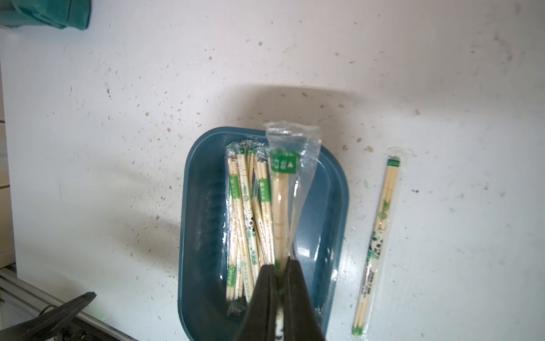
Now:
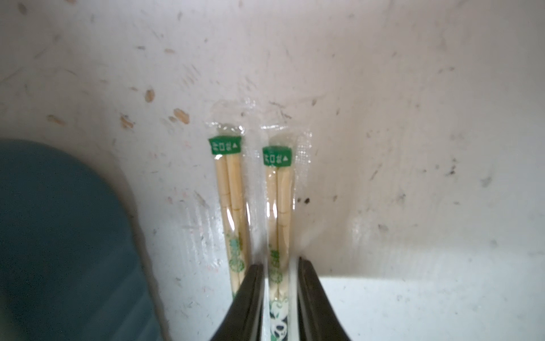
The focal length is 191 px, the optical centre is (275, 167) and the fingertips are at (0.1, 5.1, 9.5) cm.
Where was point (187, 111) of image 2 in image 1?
[373, 147]
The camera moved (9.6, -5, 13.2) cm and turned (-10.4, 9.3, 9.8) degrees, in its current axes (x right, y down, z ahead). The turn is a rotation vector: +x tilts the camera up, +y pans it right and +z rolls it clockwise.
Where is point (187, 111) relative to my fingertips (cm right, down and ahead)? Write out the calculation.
In image 1: (373, 147)
Lens distortion: small
Corrected for the turn = (373, 147) rotated by (10.4, -9.3, -9.8) degrees = (332, 100)
Shift in x = 332 - 187 = 145 px
Pixels from centre = 332 - 275 = 57 px
Depth = (focal length * move right - pixels from centre * move ahead) / shift = (191 * 9.6 - 57 * 13.2) / 145 = (1833.6 - 752.4) / 145 = 1081.2 / 145 = 7.5 cm
Right of the camera ~ -3.5 cm
Down from the camera ~ -2.0 cm
Offset = (right, down, depth) - fingertips = (-3.5, -2.0, 7.5) - (0.1, 5.1, 9.5) = (-3.6, -7.1, -2.0) cm
If I closed now, would that point be between the fingertips? no
